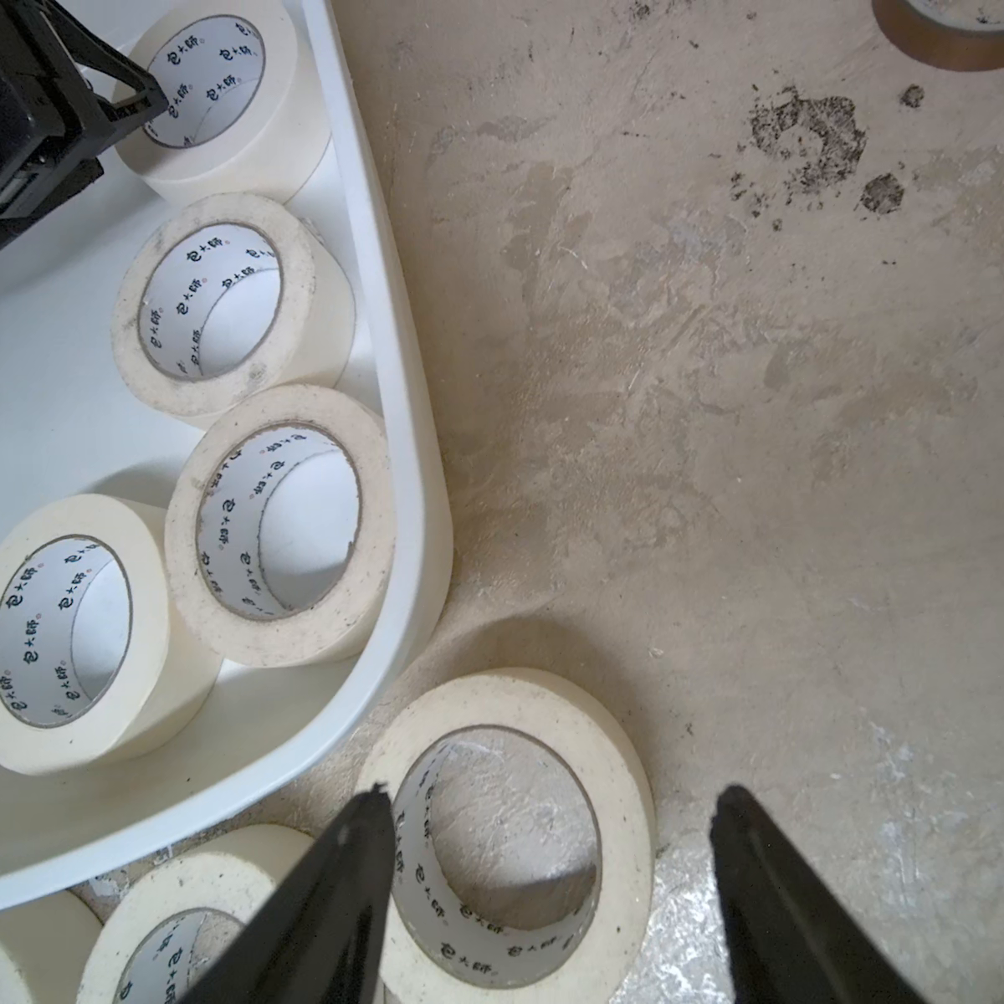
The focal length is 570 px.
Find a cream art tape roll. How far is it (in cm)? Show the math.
Position in the image: (89, 671)
Opposite edges: (28, 517), (121, 758)
Apparent size = √((121 - 28)² + (758 - 517)²) = 258 px
True size ≈ 11.9 cm
Depth = focal length · true size / apparent size = 570 · 11.9 / 258 = 26.3 cm
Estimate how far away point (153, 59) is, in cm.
32.4
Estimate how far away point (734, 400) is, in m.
0.252
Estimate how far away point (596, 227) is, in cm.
28.2
